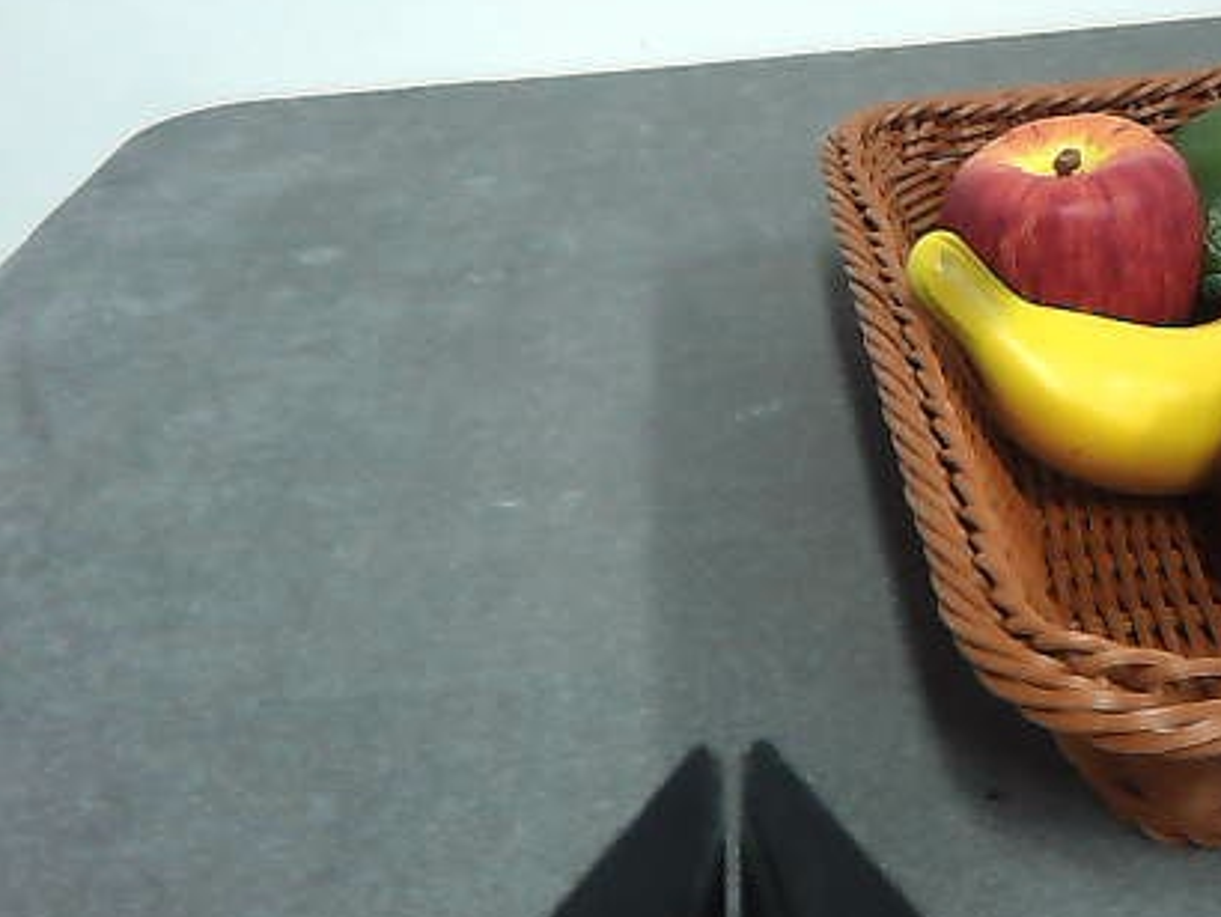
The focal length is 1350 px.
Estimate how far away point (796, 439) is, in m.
0.395
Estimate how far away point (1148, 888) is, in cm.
25.3
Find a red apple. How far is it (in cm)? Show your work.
Position in the image: (1079, 206)
Endpoints: (950, 183), (1201, 233)
Apparent span = sqrt((1201 - 950)^2 + (233 - 183)^2) = 256 px
Actual span ≈ 6.6 cm
Distance from the camera = focal length * actual span / apparent span = 1350 * 6.6 / 256 = 34.8 cm
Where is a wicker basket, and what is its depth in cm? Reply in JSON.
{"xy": [1219, 727], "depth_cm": 20.5}
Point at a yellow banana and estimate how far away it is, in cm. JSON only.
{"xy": [1124, 406], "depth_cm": 30.4}
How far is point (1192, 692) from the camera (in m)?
0.209
